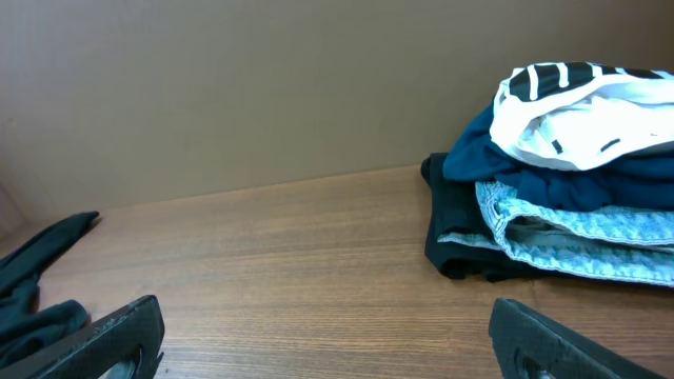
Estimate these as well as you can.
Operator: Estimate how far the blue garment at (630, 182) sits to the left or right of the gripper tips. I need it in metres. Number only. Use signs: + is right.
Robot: 0.270
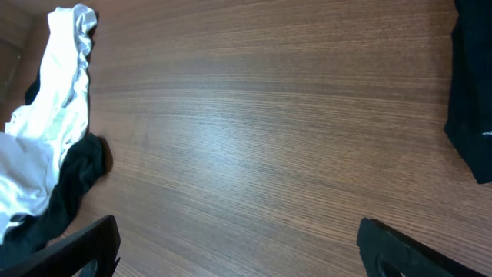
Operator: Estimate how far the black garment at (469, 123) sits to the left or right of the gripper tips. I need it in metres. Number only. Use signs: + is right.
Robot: 0.181
